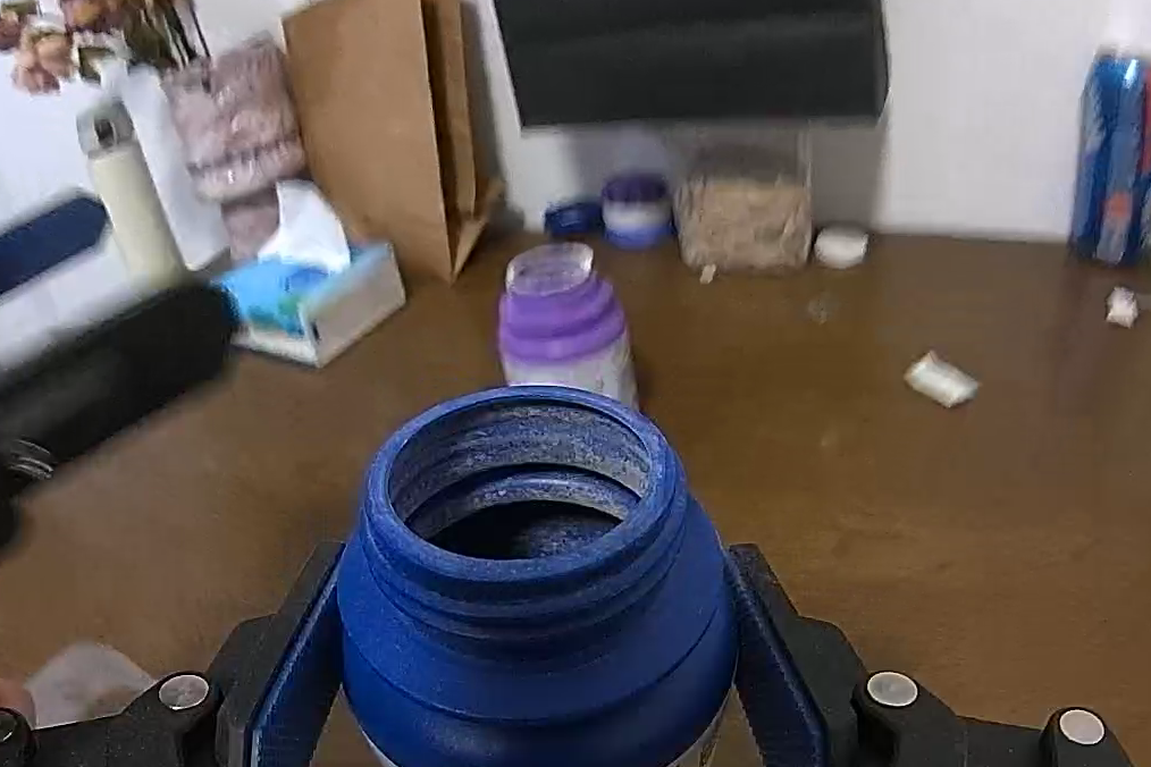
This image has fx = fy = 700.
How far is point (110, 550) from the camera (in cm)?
36.8
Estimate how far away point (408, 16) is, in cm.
51.3
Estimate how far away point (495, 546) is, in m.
0.115
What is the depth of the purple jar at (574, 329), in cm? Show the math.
True size ≈ 6.2 cm
Endpoints: (497, 341), (625, 322)
Apparent size = √((625 − 497)² + (341 − 322)²) = 129 px
Distance from the camera = focal length × true size / apparent size = 700 × 6.2 / 129 = 33.6 cm
